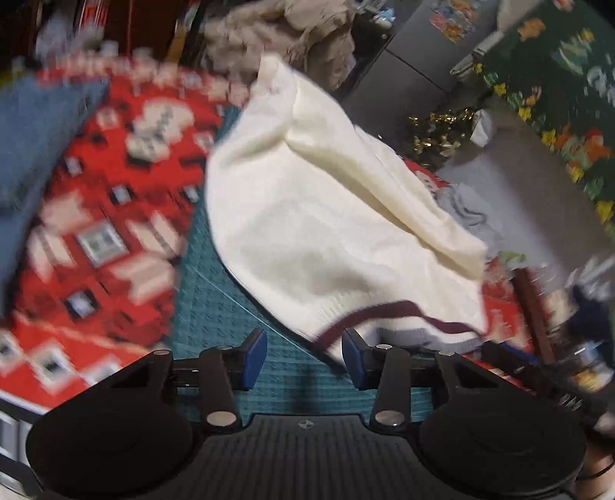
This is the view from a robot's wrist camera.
**Of pixel (x=476, y=200) and pixel (x=526, y=290), which lies nearer to the camera?**
pixel (x=476, y=200)

**Determine the distance from pixel (x=165, y=127) to pixel (x=445, y=179). Report lengths in cm.**
155.5

**Say whether pixel (x=401, y=192) sits closer to the lens than pixel (x=469, y=211) does.**
Yes

**Give me the range from the camera to pixel (x=445, y=179). Report lengths in cm.**
145.3

**the depth at pixel (x=165, y=127) in cm?**
26.9

